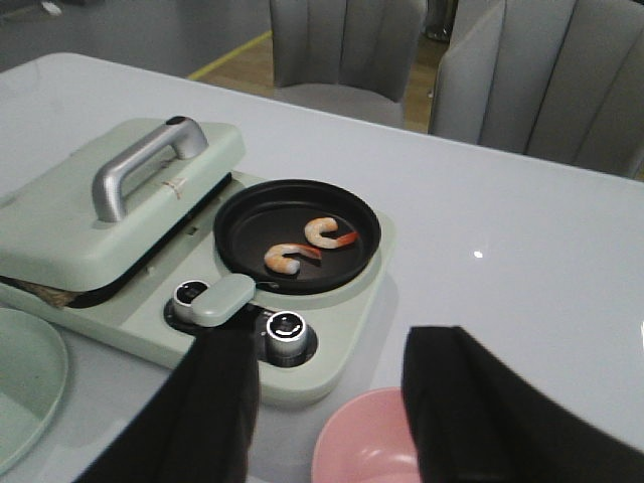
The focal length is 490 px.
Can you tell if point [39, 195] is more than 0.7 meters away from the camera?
nope
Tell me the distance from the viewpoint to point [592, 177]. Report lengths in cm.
Depth: 75.3 centimeters.
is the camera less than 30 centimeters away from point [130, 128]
nope
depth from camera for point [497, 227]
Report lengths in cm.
63.8 centimeters from the camera.
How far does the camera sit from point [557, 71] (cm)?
About 113.7 centimeters.
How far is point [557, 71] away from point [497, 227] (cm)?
approx 68.9 centimeters
